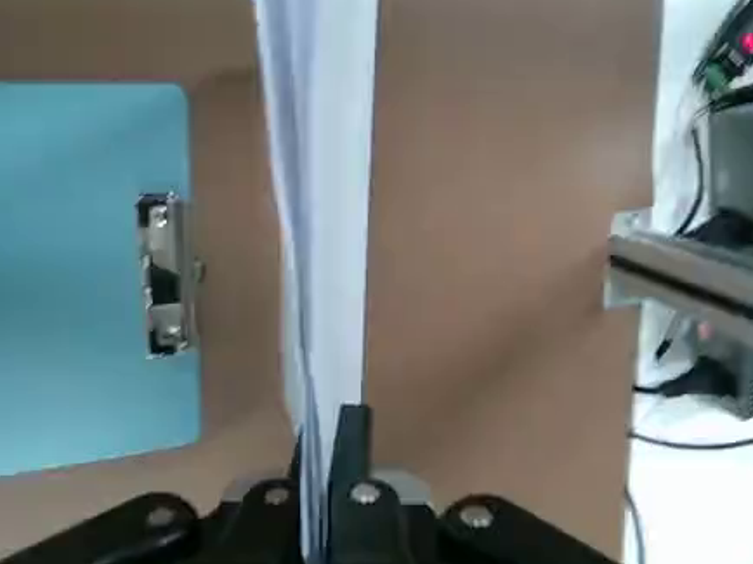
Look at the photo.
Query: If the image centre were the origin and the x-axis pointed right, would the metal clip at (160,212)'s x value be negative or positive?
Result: Negative.
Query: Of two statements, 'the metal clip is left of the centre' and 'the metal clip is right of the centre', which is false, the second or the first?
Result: The second.
